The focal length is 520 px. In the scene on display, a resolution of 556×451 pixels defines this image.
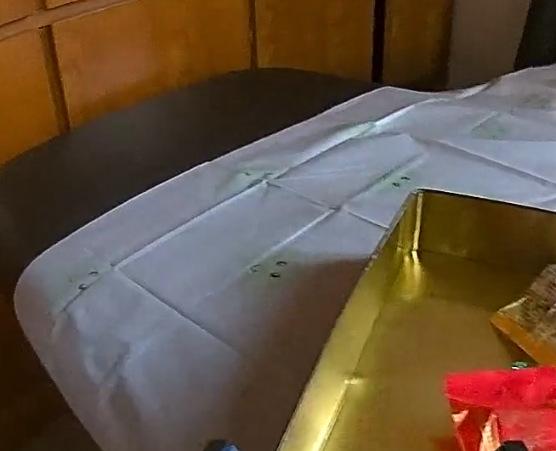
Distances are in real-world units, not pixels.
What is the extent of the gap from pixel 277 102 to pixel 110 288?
40.6cm

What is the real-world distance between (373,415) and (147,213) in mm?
284

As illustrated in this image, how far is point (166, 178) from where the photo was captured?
52.0 centimetres

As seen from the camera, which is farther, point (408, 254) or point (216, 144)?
point (216, 144)

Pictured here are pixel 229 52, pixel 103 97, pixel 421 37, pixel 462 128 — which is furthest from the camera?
pixel 421 37

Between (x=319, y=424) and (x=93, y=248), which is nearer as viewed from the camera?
(x=319, y=424)

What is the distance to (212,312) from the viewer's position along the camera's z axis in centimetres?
33.8

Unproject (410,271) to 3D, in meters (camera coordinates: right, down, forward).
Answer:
(0.092, 0.031, 0.356)

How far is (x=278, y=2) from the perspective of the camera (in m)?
0.952

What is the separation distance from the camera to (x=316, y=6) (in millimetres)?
1026

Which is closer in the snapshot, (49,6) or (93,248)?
(93,248)

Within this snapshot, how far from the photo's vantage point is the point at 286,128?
60.2 centimetres

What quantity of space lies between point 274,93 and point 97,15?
29.6cm

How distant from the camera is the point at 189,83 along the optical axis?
0.879 meters

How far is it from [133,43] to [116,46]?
0.104 feet

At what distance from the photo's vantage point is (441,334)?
0.990 feet

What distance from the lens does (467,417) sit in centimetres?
21.9

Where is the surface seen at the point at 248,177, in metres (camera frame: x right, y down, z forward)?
(-0.029, -0.047, 0.503)

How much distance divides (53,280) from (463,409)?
0.320 meters

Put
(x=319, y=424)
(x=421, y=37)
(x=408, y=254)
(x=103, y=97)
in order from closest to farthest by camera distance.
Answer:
(x=319, y=424), (x=408, y=254), (x=103, y=97), (x=421, y=37)

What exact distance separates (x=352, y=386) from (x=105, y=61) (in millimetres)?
662

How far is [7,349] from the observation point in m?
0.761

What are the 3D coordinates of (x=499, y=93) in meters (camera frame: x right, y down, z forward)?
(0.322, -0.209, 0.720)
